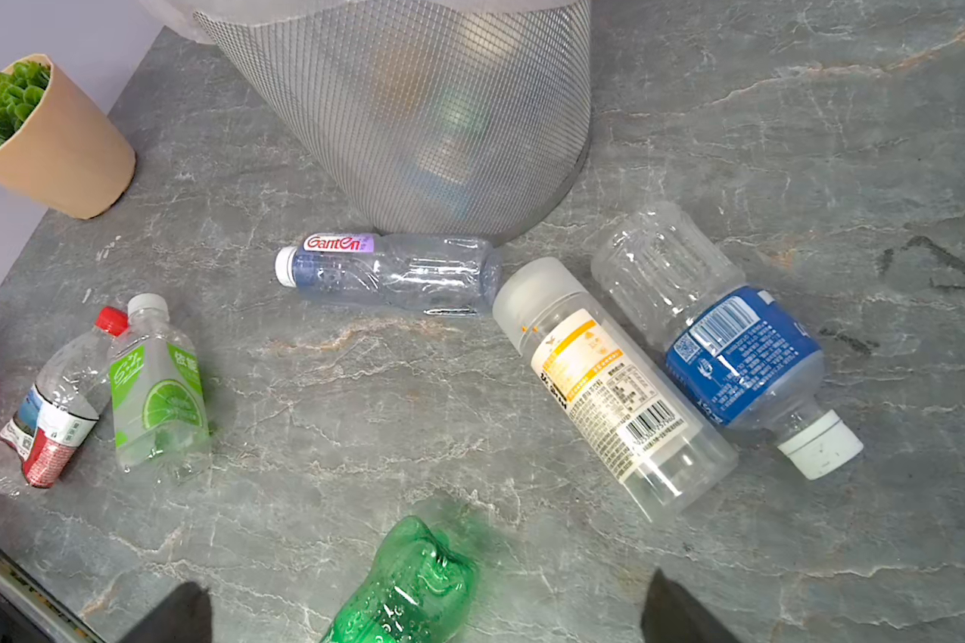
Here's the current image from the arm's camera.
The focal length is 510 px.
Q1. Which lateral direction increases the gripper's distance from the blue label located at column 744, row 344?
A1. left

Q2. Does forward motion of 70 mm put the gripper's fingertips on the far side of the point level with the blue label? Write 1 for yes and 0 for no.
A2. 0

